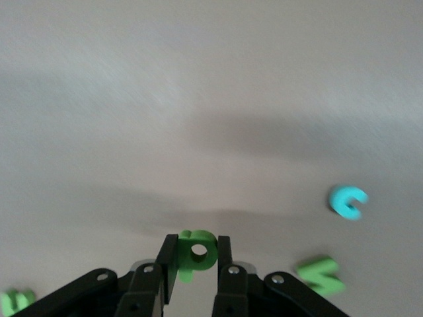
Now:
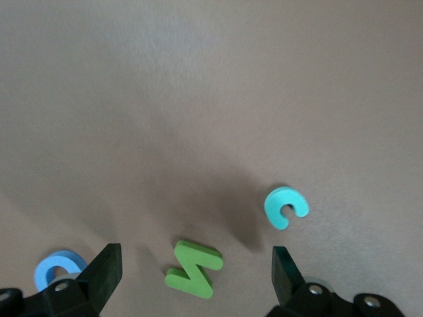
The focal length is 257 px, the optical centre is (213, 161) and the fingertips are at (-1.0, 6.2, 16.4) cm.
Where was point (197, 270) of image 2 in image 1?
[323, 276]
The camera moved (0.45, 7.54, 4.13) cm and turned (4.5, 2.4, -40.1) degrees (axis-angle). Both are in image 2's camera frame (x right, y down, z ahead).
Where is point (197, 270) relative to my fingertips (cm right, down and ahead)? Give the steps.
In image 1: (323, 276)
Lens distortion: small
With the camera's turn undone = (323, 276) rotated by (-4.5, -2.4, 40.1) degrees = (206, 341)
Shift in y = 341 − 270 = 71 px
Pixels from centre = 341 − 161 = 180 px
Depth = (focal length × move down − pixels from centre × move ahead) ÷ shift = (257 × 7.54 − 180 × 4.13) ÷ 71 = (1937.78 − 743.4) ÷ 71 = 1194.38 ÷ 71 = 16.8 cm
Right of the camera = (x − centre x) × depth ÷ focal length = (197 − 213) × 16.8 ÷ 257 = -1.0 cm
Down from the camera = (y − centre y) × depth ÷ focal length = (270 − 161) × 16.8 ÷ 257 = 7.1 cm
Offset = (right, down, depth) − fingertips = (-1.0, 7.1, 16.8) − (-1.0, 6.2, 16.4) = (0.0, 0.9, 0.4) cm
Between the fingers? maybe
